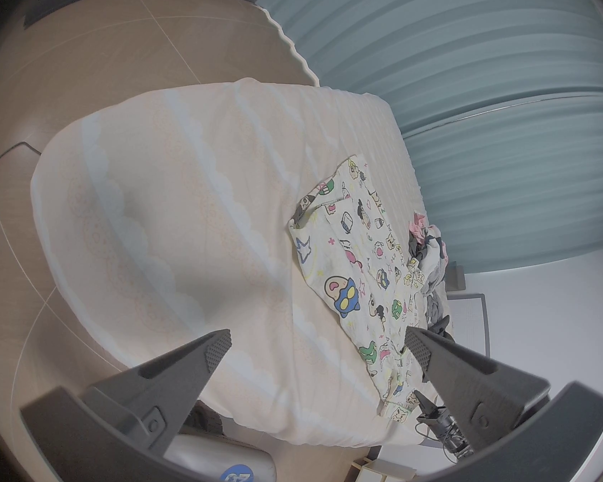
further back: point (272, 358) or point (315, 274): point (315, 274)
z offset point (352, 129) from point (209, 175): 10.0 in
point (391, 202) or point (483, 239) farther away: point (483, 239)
